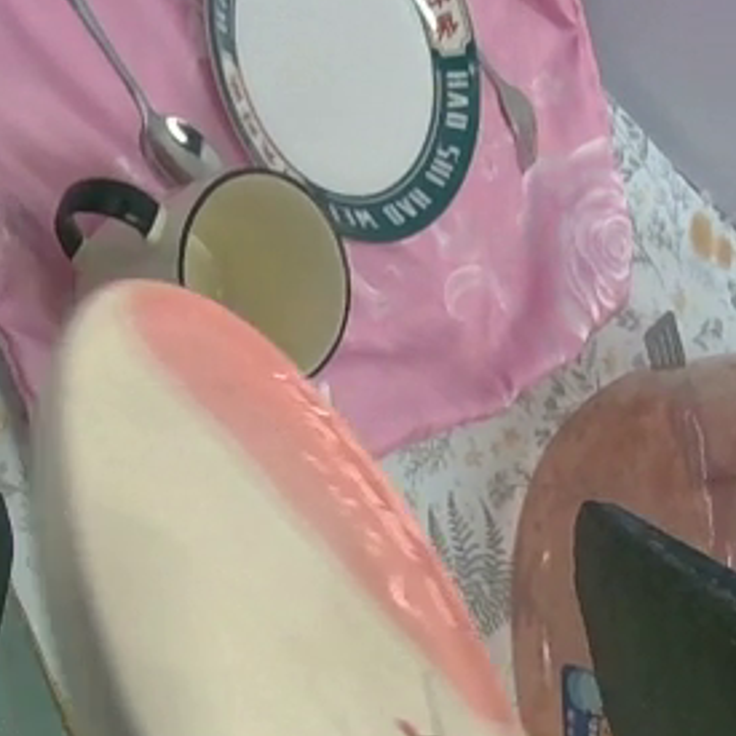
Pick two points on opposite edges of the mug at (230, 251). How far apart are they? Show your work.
True size ≈ 12.5 cm
Opposite edges: (65, 193), (348, 293)
Size in the image = sqrt((348 - 65)^2 + (293 - 193)^2) = 300 px
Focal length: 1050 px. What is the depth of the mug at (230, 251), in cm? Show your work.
Depth = focal length * true size / size in the image = 1050 * 12.5 / 300 = 43.8 cm
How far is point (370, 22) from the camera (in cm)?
57.3
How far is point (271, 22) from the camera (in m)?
0.523
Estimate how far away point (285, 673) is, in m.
0.195
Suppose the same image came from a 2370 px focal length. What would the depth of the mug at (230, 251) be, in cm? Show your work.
Depth = focal length * true size / size in the image = 2370 * 12.5 / 300 = 98.8 cm
